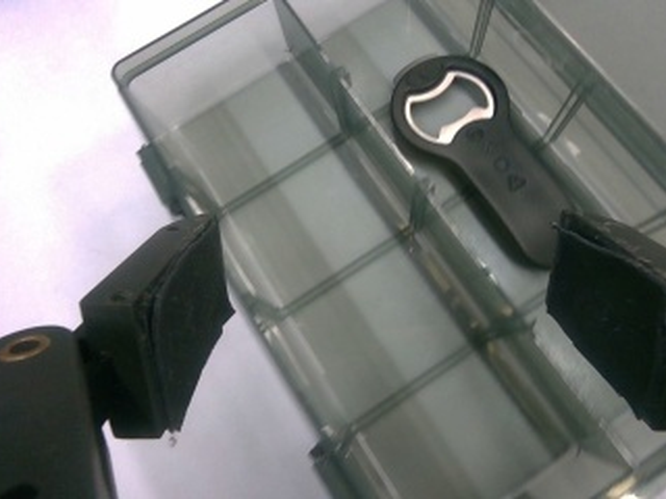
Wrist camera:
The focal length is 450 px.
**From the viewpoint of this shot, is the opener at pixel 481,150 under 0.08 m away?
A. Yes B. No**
B

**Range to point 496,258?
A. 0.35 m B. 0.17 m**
B

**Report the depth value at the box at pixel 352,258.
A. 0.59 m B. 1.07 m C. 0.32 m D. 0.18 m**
D

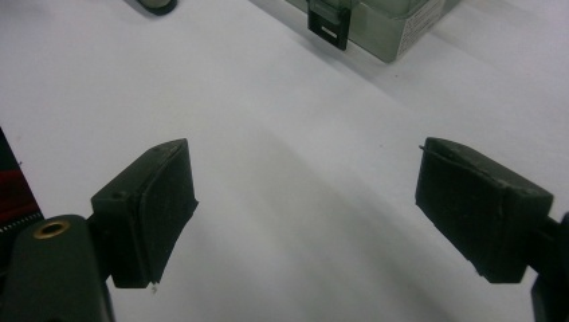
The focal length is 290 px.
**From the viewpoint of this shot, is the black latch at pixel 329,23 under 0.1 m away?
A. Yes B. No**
B

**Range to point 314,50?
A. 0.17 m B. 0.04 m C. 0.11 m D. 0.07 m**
A

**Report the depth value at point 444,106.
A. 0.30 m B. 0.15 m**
B

